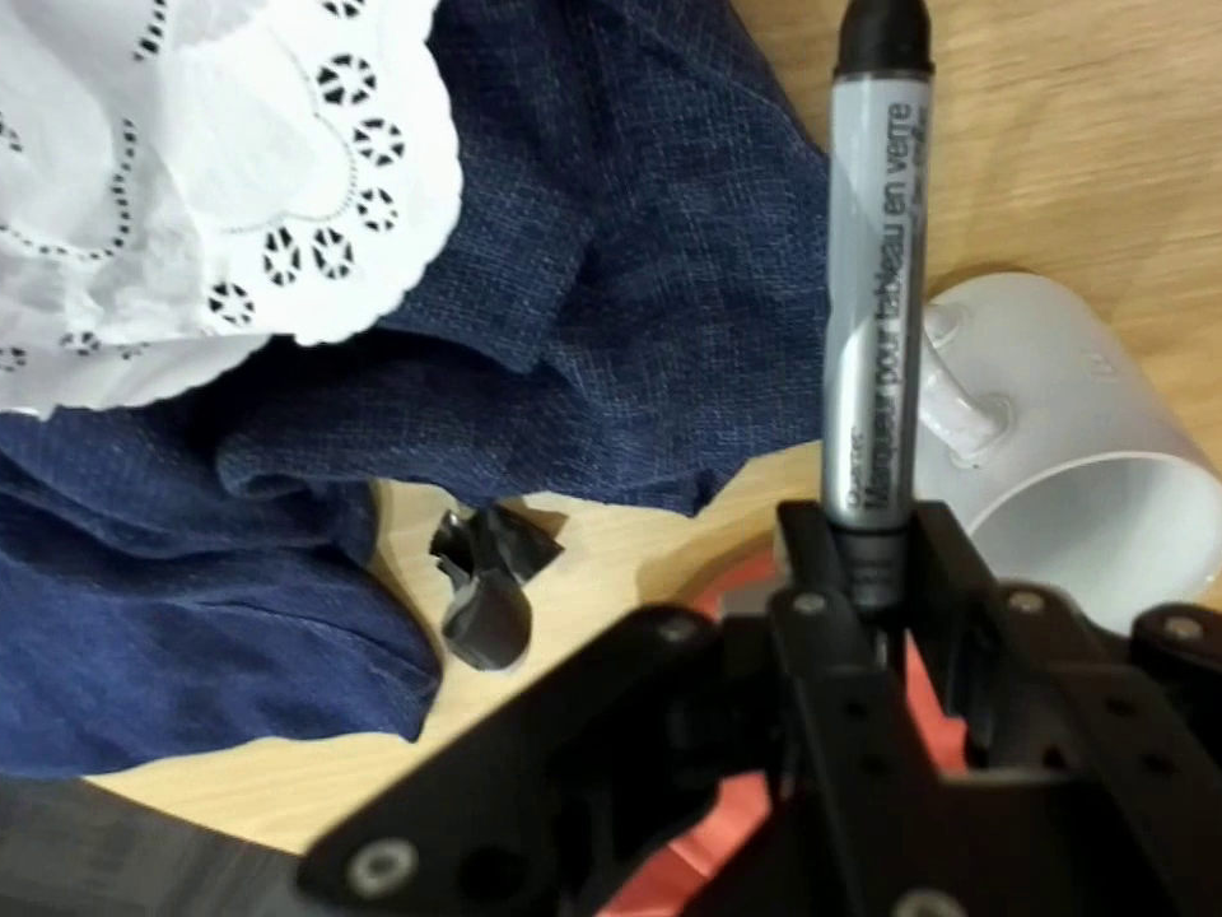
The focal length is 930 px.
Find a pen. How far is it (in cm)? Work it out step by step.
Location: (878, 294)
Endpoints: (829, 306), (921, 310)
Apparent size = √((921 - 829)² + (310 - 306)²) = 92 px
True size ≈ 1.4 cm
Depth = focal length · true size / apparent size = 930 · 1.4 / 92 = 14.2 cm
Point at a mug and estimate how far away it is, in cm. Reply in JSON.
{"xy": [1034, 369], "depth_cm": 30.9}
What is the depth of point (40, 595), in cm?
42.3
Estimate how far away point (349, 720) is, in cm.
48.7
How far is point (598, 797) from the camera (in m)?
0.101
